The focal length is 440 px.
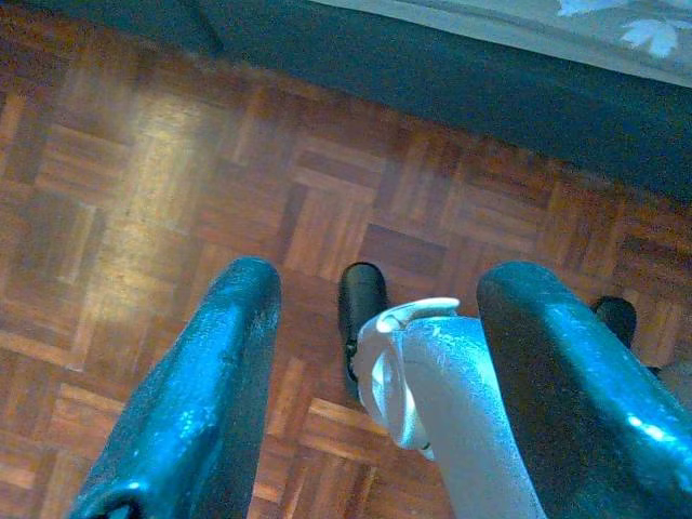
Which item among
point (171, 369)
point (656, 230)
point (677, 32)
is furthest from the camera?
point (656, 230)

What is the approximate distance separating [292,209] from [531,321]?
602 mm

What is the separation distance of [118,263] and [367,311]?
395 millimetres

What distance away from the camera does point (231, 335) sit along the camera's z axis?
0.218ft

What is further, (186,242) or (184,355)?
(186,242)

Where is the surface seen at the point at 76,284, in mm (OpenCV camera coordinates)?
(-421, 41, 674)

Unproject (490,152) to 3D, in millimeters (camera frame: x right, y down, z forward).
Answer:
(219, -160, 647)

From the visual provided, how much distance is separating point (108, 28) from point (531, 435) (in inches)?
32.13

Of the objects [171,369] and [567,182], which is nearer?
[171,369]

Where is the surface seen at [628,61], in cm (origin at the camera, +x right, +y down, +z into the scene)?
(23.9, -16.6, 35.7)

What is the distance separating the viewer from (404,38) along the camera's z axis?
420 mm

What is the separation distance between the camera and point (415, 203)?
65.8 cm

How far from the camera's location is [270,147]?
0.662 metres

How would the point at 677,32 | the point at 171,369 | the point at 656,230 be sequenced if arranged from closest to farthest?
the point at 171,369
the point at 677,32
the point at 656,230

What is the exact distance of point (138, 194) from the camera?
0.670 m

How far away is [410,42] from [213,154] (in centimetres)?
36.3

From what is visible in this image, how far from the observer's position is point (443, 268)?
66.2 cm

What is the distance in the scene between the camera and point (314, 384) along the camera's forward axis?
66.8cm

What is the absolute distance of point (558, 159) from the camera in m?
0.643

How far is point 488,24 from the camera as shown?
363 millimetres

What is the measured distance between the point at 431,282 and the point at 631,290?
1.003ft

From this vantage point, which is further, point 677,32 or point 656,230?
point 656,230

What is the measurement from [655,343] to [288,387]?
0.567 metres
